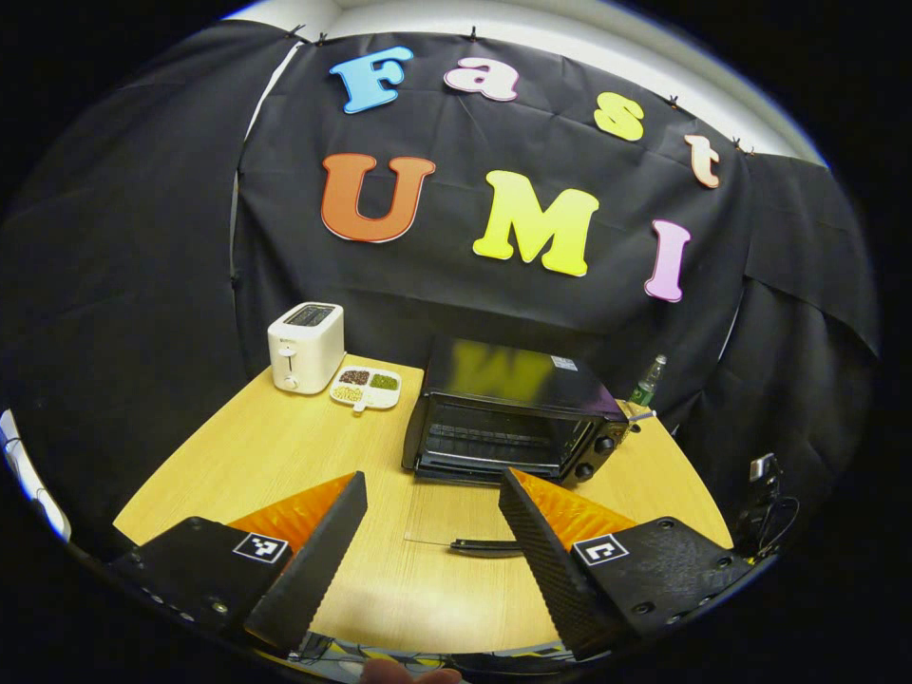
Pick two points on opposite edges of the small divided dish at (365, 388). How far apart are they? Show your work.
Actual size: about 14.5 cm
Opposite edges: (333, 384), (399, 395)
Apparent size = sqrt((399 - 333)^2 + (395 - 384)^2) = 67 px
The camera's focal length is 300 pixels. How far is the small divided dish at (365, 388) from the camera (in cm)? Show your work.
Depth = focal length * actual size / apparent size = 300 * 14.5 / 67 = 64.9 cm
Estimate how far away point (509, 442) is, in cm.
49.1
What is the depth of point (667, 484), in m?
0.45
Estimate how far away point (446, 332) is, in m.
0.84
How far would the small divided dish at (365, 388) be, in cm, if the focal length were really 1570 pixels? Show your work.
Depth = focal length * actual size / apparent size = 1570 * 14.5 / 67 = 339.8 cm
